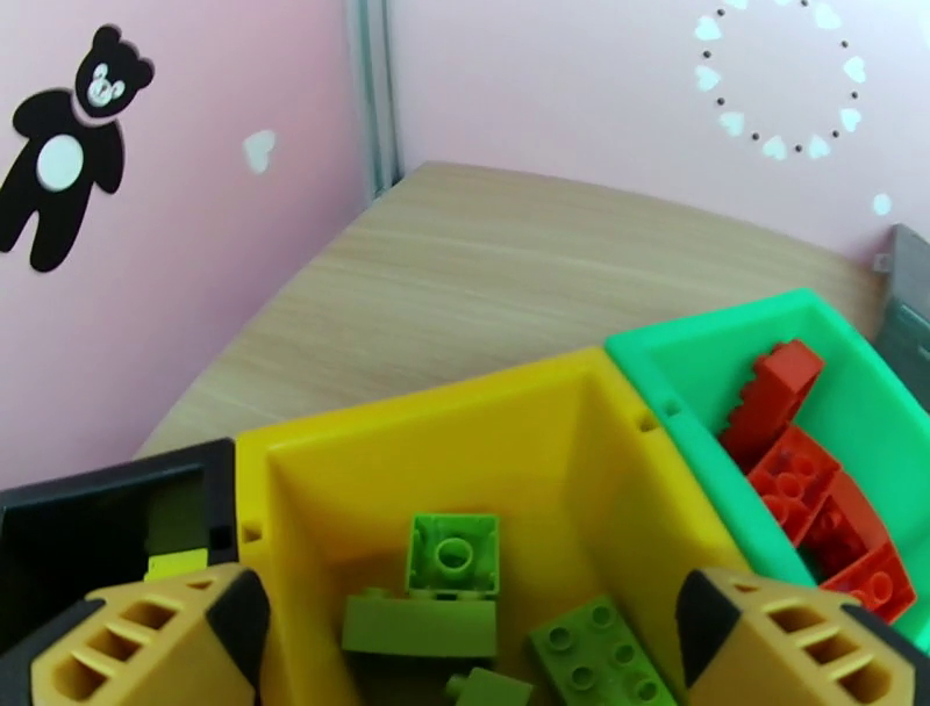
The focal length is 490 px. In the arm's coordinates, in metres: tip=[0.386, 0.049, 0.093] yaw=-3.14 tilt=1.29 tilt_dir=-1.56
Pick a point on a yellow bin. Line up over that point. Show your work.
Yellow bin: pixel (510, 431)
Where the gripper would land: (479, 653)
Error right in the image ~ 0.010 m
Error up in the image ~ 0.066 m
Image right, in the arm's axes = (cos(yaw), sin(yaw)) = (cos(-3.14), sin(-3.14)) = (-1.000, -0.002)
Image up, in the arm's axes = (-sin(yaw), cos(yaw)) = (0.002, -1.000)
Move = error right * image right + error up * image up = 0.010 * (-1.000, -0.002) + 0.066 * (0.002, -1.000) = (-0.010, -0.066) m
New position = tip + move = (0.386, 0.049) + (-0.010, -0.066) = (0.376, -0.017) m
Distance to move = sqrt((-0.010)**2 + (-0.066)**2) = 0.067 m
Lined up before moving (within 0.02 m)? 0.067 >= 0.02, so no
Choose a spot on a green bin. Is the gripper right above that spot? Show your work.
Green bin: pixel (866, 406)
Where the gripper would land: (479, 653)
Error right in the image ~ 0.166 m
Error up in the image ~ 0.065 m
Image right, in the arm's axes = (cos(yaw), sin(yaw)) = (cos(-3.14), sin(-3.14)) = (-1.000, -0.002)
Image up, in the arm's axes = (-sin(yaw), cos(yaw)) = (0.002, -1.000)
Move = error right * image right + error up * image up = 0.166 * (-1.000, -0.002) + 0.065 * (0.002, -1.000) = (-0.166, -0.065) m
New position = tip + move = (0.386, 0.049) + (-0.166, -0.065) = (0.220, -0.016) m
Distance to move = sqrt((-0.166)**2 + (-0.065)**2) = 0.178 m
Lined up (within 0.02 m)? 0.178 >= 0.02, so no
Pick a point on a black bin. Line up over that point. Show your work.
Black bin: pixel (92, 521)
Where the gripper would land: (479, 653)
Error right in the image ~ -0.136 m
Error up in the image ~ 0.018 m
Image right, in the arm's axes = (cos(yaw), sin(yaw)) = (cos(-3.14), sin(-3.14)) = (-1.000, -0.002)
Image up, in the arm's axes = (-sin(yaw), cos(yaw)) = (0.002, -1.000)
Move = error right * image right + error up * image up = -0.136 * (-1.000, -0.002) + 0.018 * (0.002, -1.000) = (0.136, -0.018) m
New position = tip + move = (0.386, 0.049) + (0.136, -0.018) = (0.522, 0.031) m
Distance to move = sqrt(0.136**2 + (-0.018)**2) = 0.137 m
Lined up before moving (within 0.02 m)? 0.137 >= 0.02, so no
